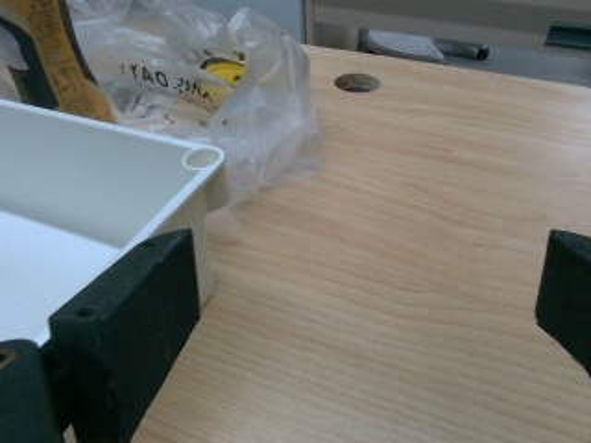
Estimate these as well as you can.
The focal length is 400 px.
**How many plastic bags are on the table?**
One bag

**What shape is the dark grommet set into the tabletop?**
The grommet is round.

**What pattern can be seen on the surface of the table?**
The tabletop has a light wood-grain pattern.

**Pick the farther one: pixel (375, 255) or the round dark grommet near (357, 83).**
the round dark grommet near (357, 83)

